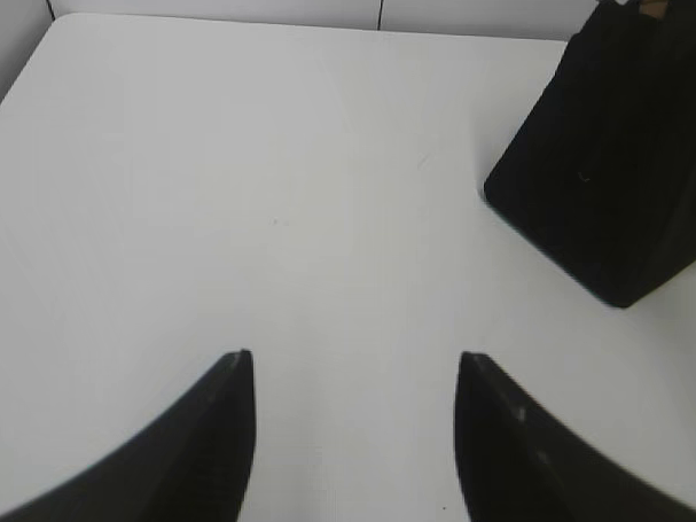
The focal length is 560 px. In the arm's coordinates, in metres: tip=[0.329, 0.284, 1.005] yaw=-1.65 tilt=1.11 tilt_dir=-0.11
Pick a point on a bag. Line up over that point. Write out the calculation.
Bag: at (612, 161)
Where the gripper would land: below the image
Error right in the image ≈ 0.195 m
Error up in the image ≈ 0.260 m
Image right, in the arm's axes = (cos(yaw), sin(yaw)) = (cos(-1.65), sin(-1.65)) = (-0.079, -0.997)
Image up, in the arm's axes = (-sin(yaw), cos(yaw)) = (0.997, -0.079)
Move = error right × image right + error up × image up = 0.195 × (-0.079, -0.997) + 0.260 × (0.997, -0.079) = (0.244, -0.215) m
Goal = tip + move = (0.329, 0.284) + (0.244, -0.215) = (0.573, 0.069) m
Distance to move = √(0.244² + (-0.215)²) = 0.325 m
Lined up already (within 0.02 m)? 0.325 ≥ 0.02, so no
